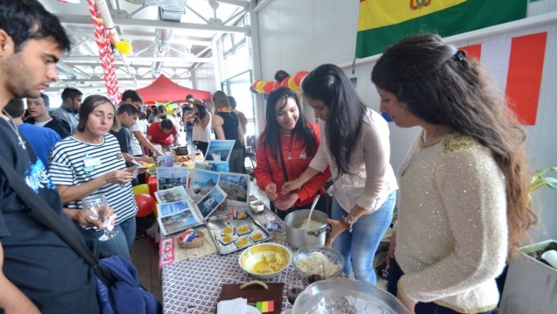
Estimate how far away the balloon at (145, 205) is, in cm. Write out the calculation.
Edges: (143, 193), (143, 217)
Physical span ≈ 24.2 cm
Apparent span = 217 − 193 = 24 px
Focal length ≈ 240 px
Depth = focal length × physical span / apparent span = 240 × 24.2 / 24 = 242.0 cm
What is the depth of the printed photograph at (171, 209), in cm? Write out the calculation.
Edges: (157, 211), (189, 205)
Physical span ≈ 21.0 cm
Apparent span = √((189 − 157)² + (211 − 205)²) = 33 px
Depth = focal length × physical span / apparent span = 240 × 21.0 / 33 = 152.7 cm
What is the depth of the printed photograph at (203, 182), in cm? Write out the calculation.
Edges: (191, 181), (218, 181)
Physical span ≈ 18.8 cm
Apparent span = 218 − 191 = 27 px
Depth = focal length × physical span / apparent span = 240 × 18.8 / 27 = 167.1 cm
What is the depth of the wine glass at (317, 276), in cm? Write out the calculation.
Edges: (324, 260), (308, 282)
Physical span ≈ 9.7 cm
Apparent span = √((324 − 308)² + (282 − 260)²) = 27 px
Depth = focal length × physical span / apparent span = 240 × 9.7 / 27 = 86.2 cm
